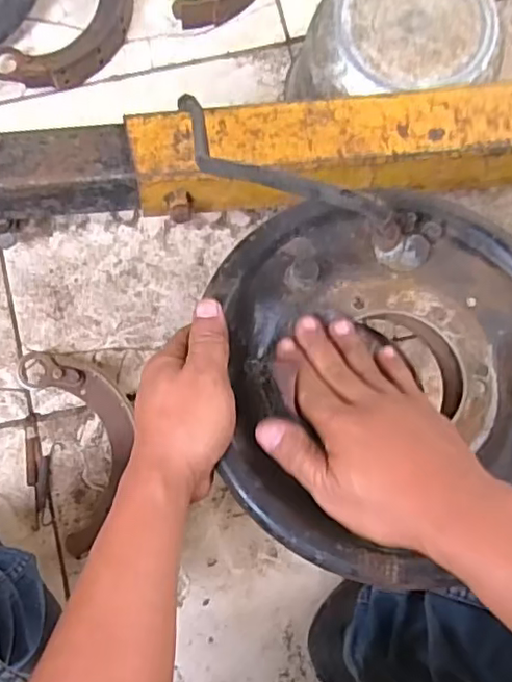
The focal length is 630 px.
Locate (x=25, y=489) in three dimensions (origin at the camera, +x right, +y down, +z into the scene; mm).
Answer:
(-261, 167, 675)

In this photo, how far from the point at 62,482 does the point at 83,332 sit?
7.01 inches

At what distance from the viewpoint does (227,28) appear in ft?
2.812

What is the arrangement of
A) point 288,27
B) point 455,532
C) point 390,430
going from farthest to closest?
point 288,27
point 390,430
point 455,532

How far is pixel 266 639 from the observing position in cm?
65.3

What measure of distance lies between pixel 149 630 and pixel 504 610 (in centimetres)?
17.1

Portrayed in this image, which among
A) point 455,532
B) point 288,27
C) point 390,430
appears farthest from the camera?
point 288,27

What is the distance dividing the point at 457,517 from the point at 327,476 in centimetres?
7.2

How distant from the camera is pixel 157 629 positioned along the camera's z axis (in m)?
0.297

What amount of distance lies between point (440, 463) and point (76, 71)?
26.67 inches

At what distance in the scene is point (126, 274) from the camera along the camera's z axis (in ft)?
2.491

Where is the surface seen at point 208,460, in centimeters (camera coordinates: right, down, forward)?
(-2.8, 7.1, 36.4)

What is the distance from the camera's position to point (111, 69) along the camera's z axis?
2.720 feet

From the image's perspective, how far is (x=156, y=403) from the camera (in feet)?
1.214

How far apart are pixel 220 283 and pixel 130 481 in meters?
0.153

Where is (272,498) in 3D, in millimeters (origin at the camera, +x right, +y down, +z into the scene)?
(10, 96, 377)

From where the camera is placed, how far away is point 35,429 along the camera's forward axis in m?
0.697

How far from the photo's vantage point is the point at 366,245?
1.544 ft

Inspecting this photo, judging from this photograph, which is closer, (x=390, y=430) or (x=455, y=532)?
(x=455, y=532)

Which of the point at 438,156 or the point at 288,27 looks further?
the point at 288,27

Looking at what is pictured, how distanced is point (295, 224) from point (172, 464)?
202mm

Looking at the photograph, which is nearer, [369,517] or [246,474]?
[369,517]

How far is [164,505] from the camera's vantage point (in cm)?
33.3
